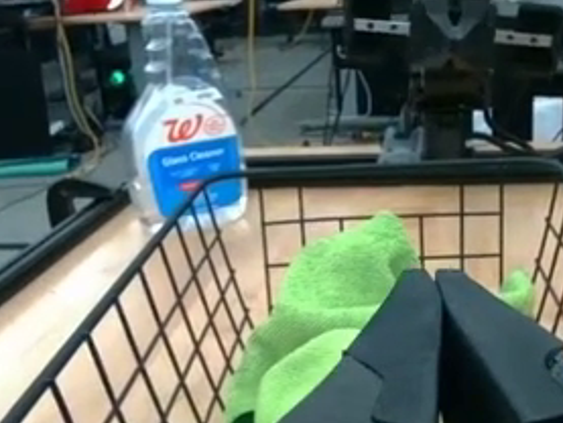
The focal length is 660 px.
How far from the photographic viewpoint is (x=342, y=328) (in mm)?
320

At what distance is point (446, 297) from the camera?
3.56 inches

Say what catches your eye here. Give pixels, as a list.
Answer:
- wire basket (332, 212)

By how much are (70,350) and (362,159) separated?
1.970ft

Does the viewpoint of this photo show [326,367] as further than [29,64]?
No

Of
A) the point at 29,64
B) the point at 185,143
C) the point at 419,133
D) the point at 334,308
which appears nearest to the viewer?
the point at 334,308

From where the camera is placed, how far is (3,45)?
4341 mm

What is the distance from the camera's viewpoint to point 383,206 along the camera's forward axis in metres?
0.690

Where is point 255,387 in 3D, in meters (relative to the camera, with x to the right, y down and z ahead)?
(-0.012, 0.093, 0.356)

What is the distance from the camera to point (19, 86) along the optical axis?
4185mm

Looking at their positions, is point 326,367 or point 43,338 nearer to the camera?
point 326,367

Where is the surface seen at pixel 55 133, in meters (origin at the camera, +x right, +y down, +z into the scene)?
(-1.409, -0.501, 4.414)

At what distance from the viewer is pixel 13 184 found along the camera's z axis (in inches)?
157.09

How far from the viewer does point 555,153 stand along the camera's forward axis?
2.287ft

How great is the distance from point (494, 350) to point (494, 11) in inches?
21.67

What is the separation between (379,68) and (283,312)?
0.310m

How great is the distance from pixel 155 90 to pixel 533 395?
0.621m

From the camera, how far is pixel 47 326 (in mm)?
548
